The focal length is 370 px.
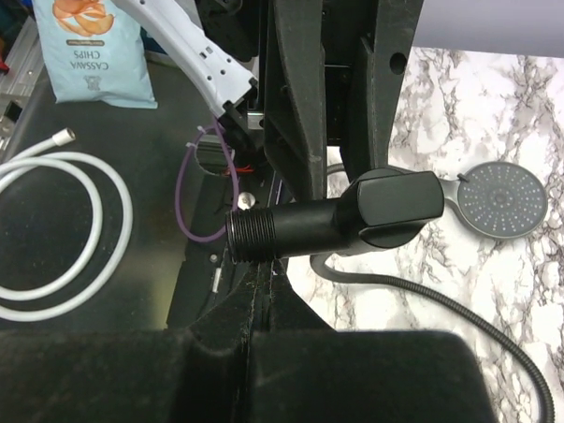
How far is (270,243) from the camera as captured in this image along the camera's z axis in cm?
12.7

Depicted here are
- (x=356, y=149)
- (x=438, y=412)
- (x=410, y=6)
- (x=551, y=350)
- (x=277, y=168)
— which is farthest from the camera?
(x=551, y=350)

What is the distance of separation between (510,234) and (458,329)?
5.86 inches

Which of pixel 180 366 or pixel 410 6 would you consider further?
pixel 410 6

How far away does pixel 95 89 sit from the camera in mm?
636

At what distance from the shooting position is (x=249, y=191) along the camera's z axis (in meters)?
0.581

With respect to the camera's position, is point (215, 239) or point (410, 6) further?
point (215, 239)

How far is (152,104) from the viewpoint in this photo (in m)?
0.657

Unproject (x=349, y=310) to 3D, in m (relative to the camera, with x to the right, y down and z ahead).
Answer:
(0.094, 0.138, 0.512)

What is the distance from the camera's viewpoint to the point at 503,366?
1.541 ft

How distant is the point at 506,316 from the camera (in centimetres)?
49.0

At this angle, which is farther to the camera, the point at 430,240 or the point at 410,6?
the point at 430,240

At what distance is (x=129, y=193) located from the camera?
603mm

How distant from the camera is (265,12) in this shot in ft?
0.594

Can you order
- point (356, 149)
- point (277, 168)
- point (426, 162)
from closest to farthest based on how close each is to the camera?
point (356, 149), point (277, 168), point (426, 162)

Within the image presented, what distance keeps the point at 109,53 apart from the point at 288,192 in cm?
37.4

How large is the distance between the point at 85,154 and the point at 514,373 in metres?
0.727

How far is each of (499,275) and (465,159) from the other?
185mm

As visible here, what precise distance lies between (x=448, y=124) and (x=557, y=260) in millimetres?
257

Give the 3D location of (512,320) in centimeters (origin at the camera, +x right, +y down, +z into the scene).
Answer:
(31.1, 14.7, 48.8)

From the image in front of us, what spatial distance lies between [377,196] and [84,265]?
569 mm

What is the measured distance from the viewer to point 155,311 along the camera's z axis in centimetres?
53.3

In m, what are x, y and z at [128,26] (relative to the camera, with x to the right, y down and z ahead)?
(-0.249, -0.299, 0.595)
